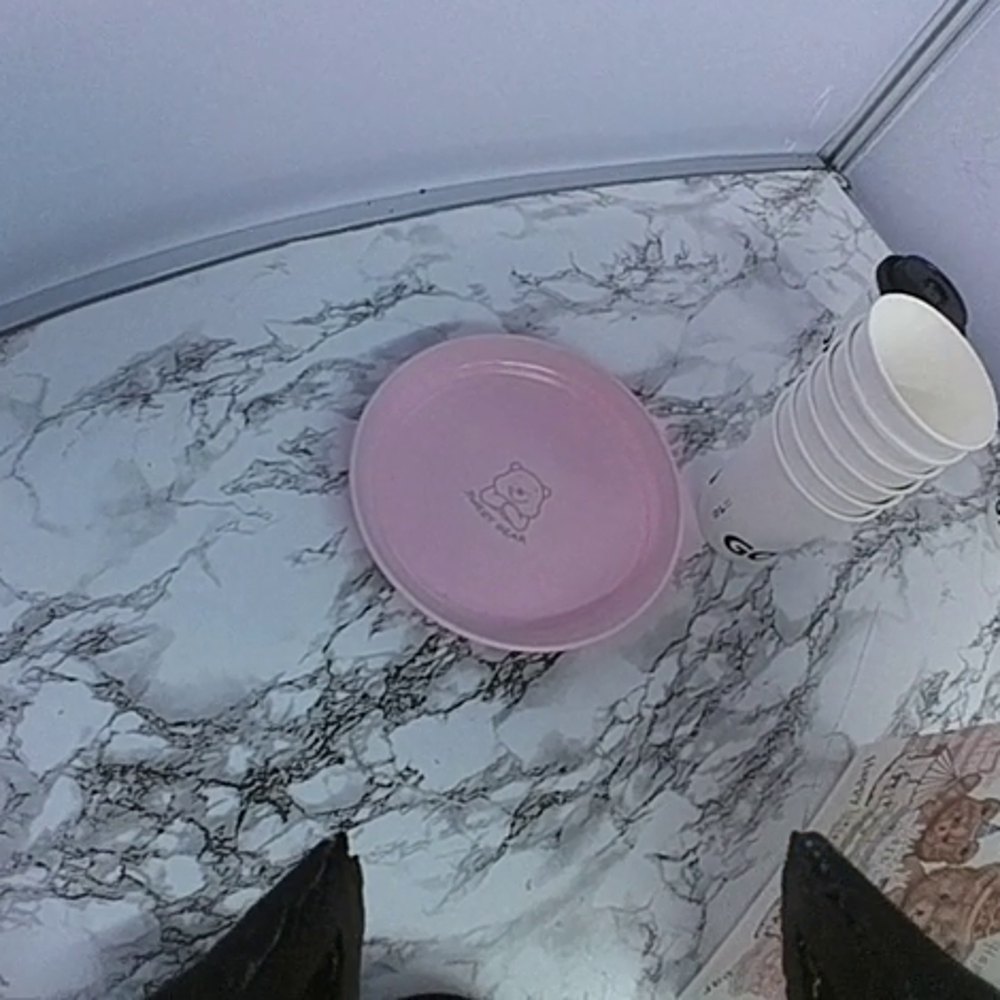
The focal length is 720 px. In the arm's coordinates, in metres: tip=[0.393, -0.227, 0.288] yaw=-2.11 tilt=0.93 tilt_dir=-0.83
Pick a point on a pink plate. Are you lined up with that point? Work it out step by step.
Pink plate: pixel (515, 484)
Where the gripper would land if it went straight down: (377, 832)
Gap right in the picture ≈ 0.068 m
Gap up in the picture ≈ 0.202 m
Picture right, in the arm's axes = (cos(yaw), sin(yaw)) = (cos(-2.11), sin(-2.11)) = (-0.513, -0.858)
Picture up, in the arm's axes = (-sin(yaw), cos(yaw)) = (0.858, -0.513)
Move = gap right × picture right + gap up × picture up = 0.068 × (-0.513, -0.858) + 0.202 × (0.858, -0.513) = (0.138, -0.162) m
Target = tip + move = (0.393, -0.227) + (0.138, -0.162) = (0.531, -0.389) m
Length of the move = √(0.138² + (-0.162)²) = 0.213 m
Lined up (within 0.02 m)? 0.213 ≥ 0.02, so no
